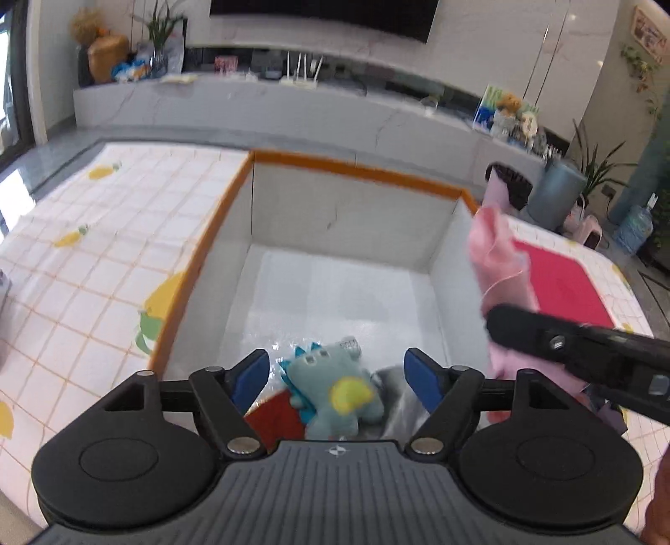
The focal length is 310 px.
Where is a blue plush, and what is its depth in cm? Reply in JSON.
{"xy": [335, 394], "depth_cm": 19.5}
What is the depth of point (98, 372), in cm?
19.8
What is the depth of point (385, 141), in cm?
149.9
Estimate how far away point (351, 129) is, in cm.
147.8
